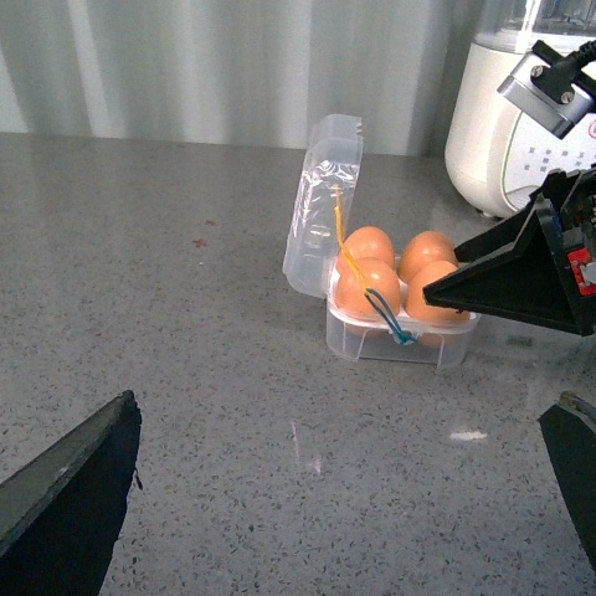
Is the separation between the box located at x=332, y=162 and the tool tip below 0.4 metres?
Yes.
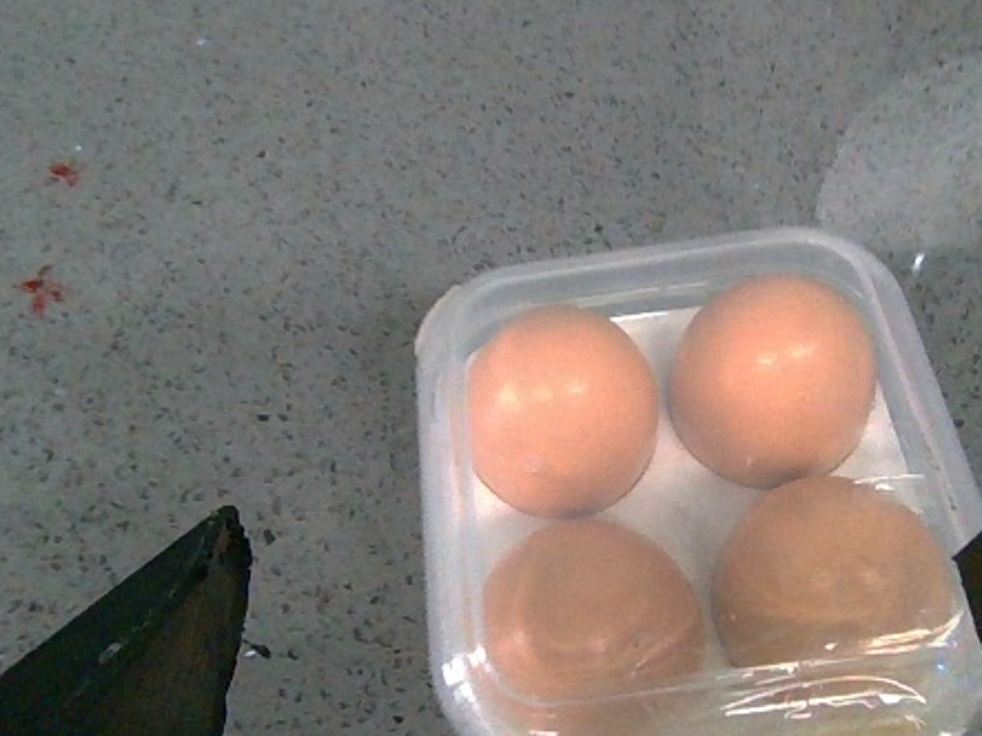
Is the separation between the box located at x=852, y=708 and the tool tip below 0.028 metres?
No.
